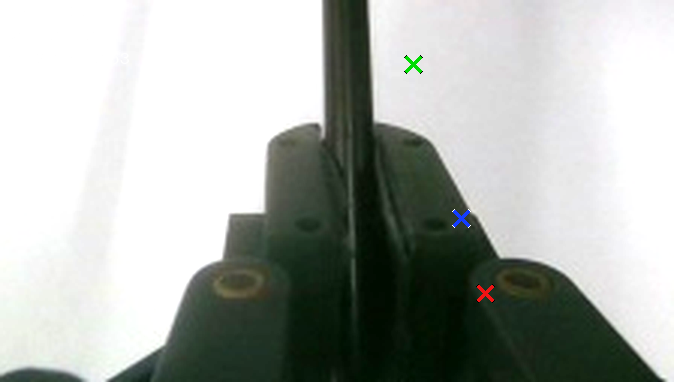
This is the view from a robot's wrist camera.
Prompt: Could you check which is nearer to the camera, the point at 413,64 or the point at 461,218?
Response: the point at 461,218

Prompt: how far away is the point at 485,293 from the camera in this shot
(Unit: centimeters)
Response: around 7.2 centimeters

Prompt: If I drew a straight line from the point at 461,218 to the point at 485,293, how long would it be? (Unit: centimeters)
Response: around 1.3 centimeters

